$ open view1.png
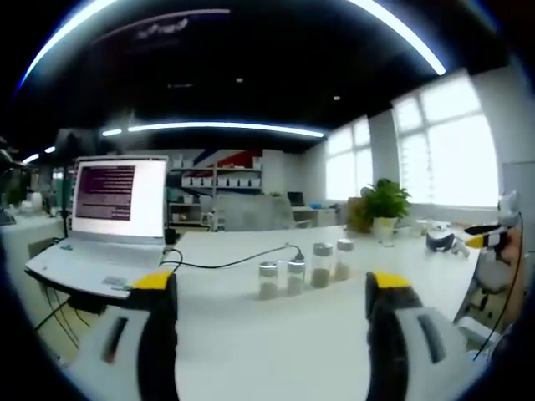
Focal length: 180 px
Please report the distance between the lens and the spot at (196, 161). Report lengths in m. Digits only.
4.90
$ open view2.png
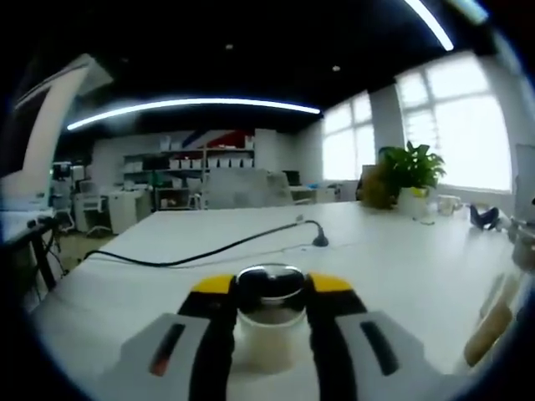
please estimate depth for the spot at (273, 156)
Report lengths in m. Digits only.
5.17
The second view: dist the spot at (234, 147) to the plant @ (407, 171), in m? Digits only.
4.64
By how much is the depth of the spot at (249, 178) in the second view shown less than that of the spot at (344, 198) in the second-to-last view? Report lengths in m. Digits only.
2.43
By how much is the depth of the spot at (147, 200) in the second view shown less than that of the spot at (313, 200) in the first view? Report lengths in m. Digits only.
1.93
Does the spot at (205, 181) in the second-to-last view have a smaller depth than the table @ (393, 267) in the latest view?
nope
